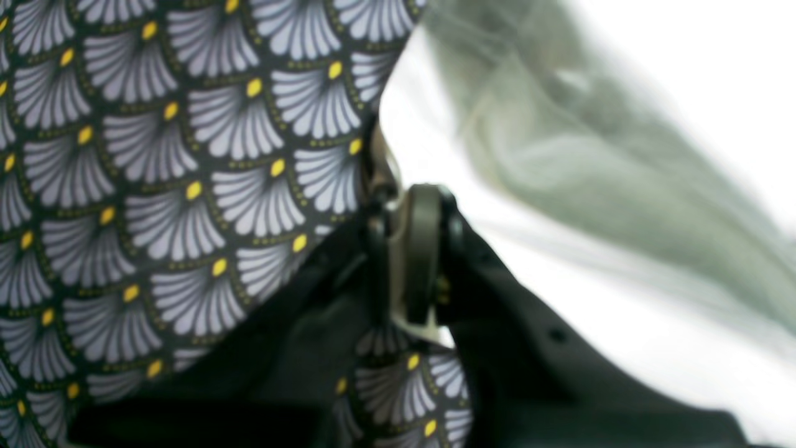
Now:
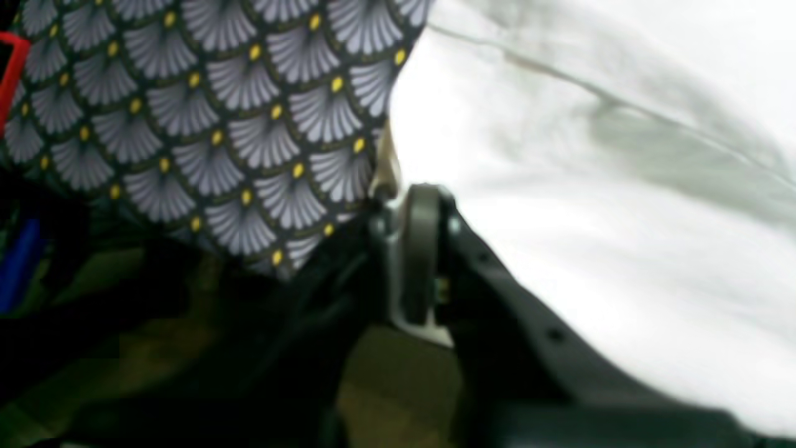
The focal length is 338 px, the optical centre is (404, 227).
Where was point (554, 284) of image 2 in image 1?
out of view
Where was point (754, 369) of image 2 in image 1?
out of view
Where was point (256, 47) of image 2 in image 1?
[24, 235]
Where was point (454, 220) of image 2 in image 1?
on the gripper
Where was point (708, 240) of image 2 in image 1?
out of view
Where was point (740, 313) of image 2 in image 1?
out of view
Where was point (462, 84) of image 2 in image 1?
hidden
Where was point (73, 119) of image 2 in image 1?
out of view
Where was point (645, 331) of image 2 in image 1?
out of view
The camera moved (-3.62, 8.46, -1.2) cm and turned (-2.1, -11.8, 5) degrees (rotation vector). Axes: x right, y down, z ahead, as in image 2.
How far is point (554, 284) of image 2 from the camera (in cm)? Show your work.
Match in image 1: out of view, so can't triangulate
Estimated depth: about 13.5 cm
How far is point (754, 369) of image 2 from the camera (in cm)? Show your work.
Match in image 1: out of view, so can't triangulate
Estimated depth: about 13.2 cm
